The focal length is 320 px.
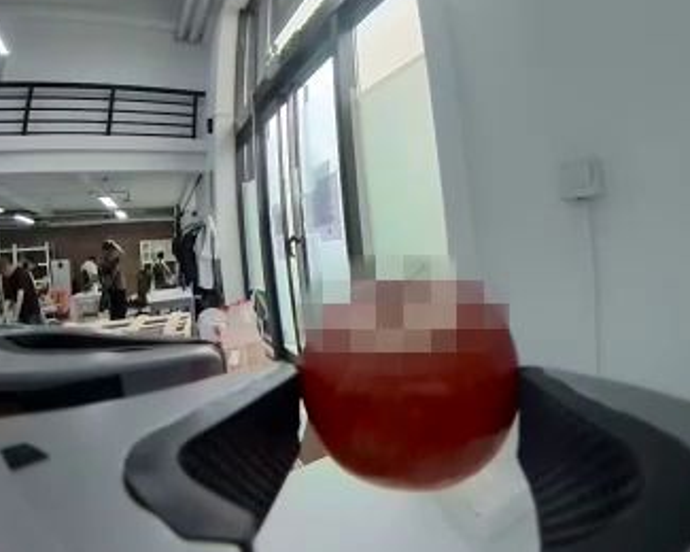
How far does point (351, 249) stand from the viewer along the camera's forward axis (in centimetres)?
177.6

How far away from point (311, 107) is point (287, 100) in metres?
0.368

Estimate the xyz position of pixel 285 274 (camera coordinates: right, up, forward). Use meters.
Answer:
(-0.522, 0.003, 2.884)

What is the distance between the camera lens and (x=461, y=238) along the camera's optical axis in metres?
0.765

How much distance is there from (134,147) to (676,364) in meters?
5.442

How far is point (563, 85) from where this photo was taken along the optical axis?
1.533ft

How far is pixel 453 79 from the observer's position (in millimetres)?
700

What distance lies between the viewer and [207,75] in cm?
442.5

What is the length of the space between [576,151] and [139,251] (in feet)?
28.803

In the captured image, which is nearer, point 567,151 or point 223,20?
point 567,151

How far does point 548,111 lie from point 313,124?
1.865m

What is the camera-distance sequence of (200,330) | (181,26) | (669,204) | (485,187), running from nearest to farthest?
(669,204) < (485,187) < (200,330) < (181,26)

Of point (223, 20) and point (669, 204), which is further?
point (223, 20)

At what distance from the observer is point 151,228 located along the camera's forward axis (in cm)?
748.8

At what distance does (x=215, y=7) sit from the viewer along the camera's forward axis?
355.4 cm

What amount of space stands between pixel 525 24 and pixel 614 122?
316 mm

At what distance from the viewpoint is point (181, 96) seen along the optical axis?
4326 millimetres

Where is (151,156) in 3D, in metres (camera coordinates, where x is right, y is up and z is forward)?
(-2.812, 1.562, 4.160)

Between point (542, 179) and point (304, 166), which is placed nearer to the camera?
point (542, 179)

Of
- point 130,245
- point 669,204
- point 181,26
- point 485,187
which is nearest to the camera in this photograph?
point 669,204

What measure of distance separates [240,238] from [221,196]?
0.559m

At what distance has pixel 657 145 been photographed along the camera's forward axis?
0.353 meters

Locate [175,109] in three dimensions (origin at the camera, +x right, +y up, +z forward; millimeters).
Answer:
(-2690, 2376, 4315)
